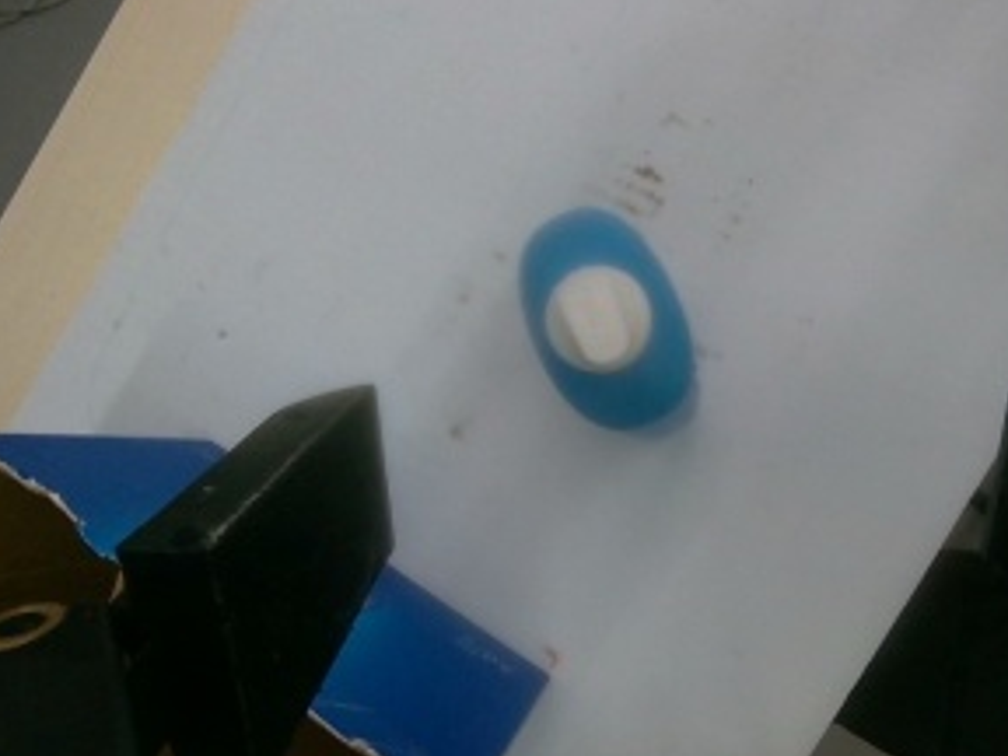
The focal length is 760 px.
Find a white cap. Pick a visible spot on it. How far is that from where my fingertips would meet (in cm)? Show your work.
Where the fingertips would meet: pixel (677, 453), depth ~ 11.4 cm
White cap: pixel (600, 313), depth ~ 22.7 cm
Forward = object depth - fingertip depth = 22.7 - 11.4 = 11.3 cm
Right of the fingertips ~ -1.3 cm
Down from the fingertips ~ -3.4 cm
Total distance = sqrt(forward**2 + right**2 + down**2) = sqrt(11.3**2 + (-1.3)**2 + (-3.4)**2) = 11.9 cm
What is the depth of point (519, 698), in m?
0.377
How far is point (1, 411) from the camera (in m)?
0.472
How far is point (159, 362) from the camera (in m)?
0.454
